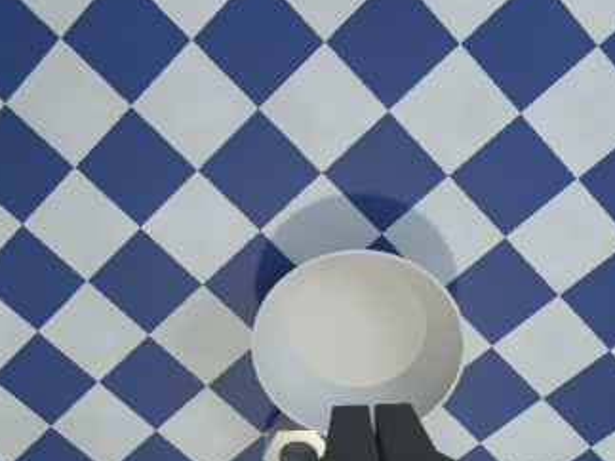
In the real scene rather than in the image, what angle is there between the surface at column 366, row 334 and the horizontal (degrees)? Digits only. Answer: 0
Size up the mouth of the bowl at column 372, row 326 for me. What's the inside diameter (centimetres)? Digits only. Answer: 9.4
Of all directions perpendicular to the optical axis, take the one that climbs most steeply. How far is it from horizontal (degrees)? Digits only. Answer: 19
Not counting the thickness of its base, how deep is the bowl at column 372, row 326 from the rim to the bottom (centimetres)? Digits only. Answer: 2.2
